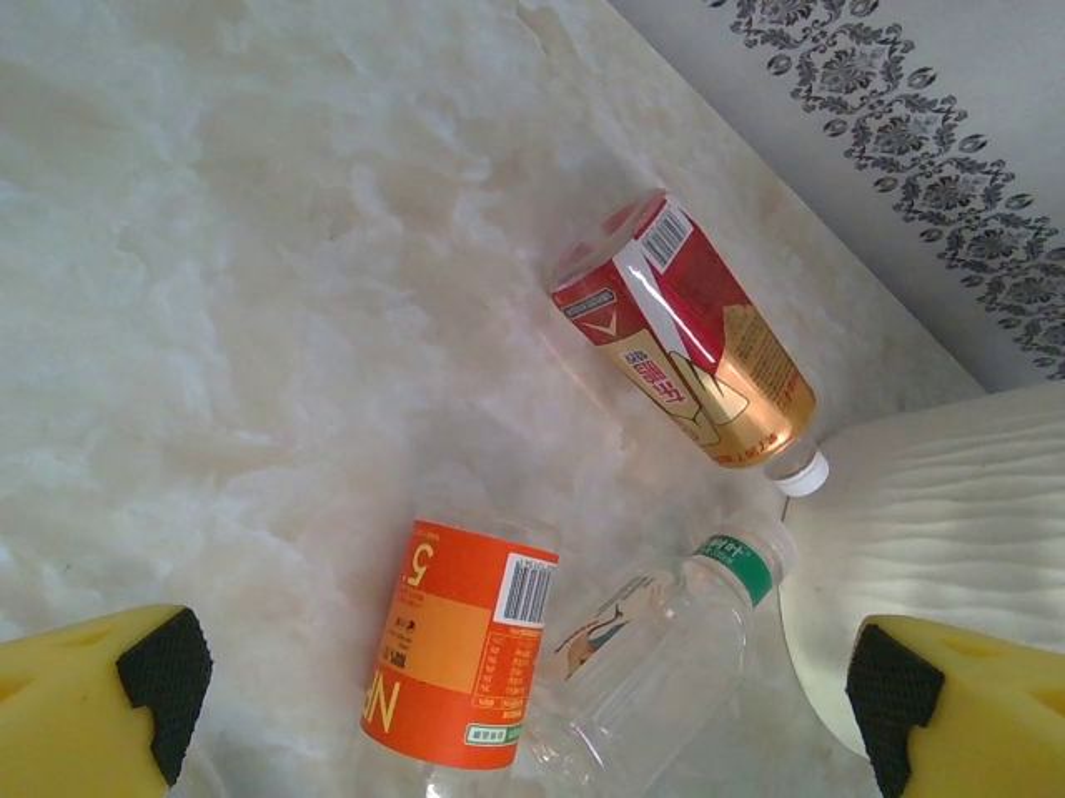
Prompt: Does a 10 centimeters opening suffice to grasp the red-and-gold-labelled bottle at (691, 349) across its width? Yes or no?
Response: yes

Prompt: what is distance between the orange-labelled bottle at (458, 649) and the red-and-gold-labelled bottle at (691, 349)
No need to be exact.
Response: 17 centimeters

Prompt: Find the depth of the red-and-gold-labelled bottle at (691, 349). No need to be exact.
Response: 30 centimeters

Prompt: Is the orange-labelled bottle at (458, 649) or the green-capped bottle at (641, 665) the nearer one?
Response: the orange-labelled bottle

